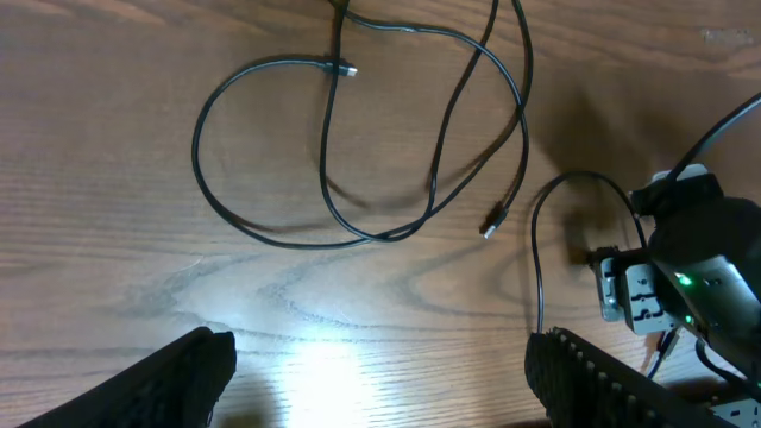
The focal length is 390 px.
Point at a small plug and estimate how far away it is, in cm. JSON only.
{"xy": [497, 214], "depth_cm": 38.1}
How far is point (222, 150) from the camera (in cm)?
30.9
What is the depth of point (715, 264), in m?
0.210
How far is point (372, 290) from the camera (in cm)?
35.2
